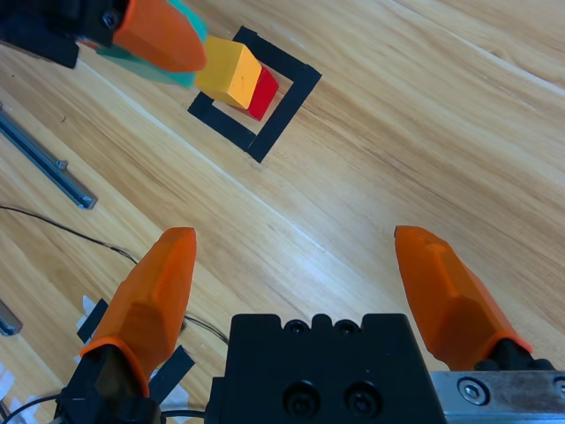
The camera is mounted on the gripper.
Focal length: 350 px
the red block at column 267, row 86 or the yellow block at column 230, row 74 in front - the yellow block
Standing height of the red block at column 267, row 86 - 4 centimetres
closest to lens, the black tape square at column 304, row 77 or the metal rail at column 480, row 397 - the metal rail
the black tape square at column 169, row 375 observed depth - 36 centimetres
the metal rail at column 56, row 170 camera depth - 39 centimetres
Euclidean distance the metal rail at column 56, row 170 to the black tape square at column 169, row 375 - 26 centimetres
